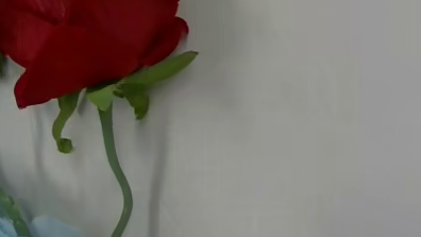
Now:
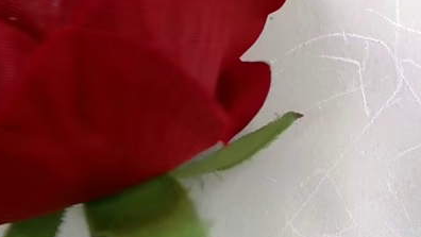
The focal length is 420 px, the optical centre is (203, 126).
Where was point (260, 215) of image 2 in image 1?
[197, 108]
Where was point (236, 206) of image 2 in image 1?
[184, 104]
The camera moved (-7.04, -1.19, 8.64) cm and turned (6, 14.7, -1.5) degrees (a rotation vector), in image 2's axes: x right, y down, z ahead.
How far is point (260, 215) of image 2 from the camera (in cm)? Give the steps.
In image 1: (197, 108)
Lens distortion: small
Corrected for the turn = (197, 108) rotated by (-6, -14.7, 1.5) degrees = (86, 151)
Disparity in x = 86 - 260 = -174 px
Pixels from centre = 86 - 203 = -117 px
Depth = (focal length * move right - pixels from centre * move ahead) / disparity = (420 * (-7.04) - (-117) * 8.64) / (-174) = (-2956.8 - (-1010.88)) / (-174) = -1945.92 / (-174) = 11.2 cm
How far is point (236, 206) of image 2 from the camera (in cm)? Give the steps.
In image 1: (184, 104)
Lens distortion: small
Corrected for the turn = (184, 104) rotated by (-6, -14.7, 1.5) degrees = (72, 146)
Disparity in x = 72 - 236 = -164 px
Pixels from centre = 72 - 203 = -131 px
Depth = (focal length * move right - pixels from centre * move ahead) / disparity = (420 * (-7.04) - (-131) * 8.64) / (-164) = (-2956.8 - (-1131.84)) / (-164) = -1824.96 / (-164) = 11.1 cm
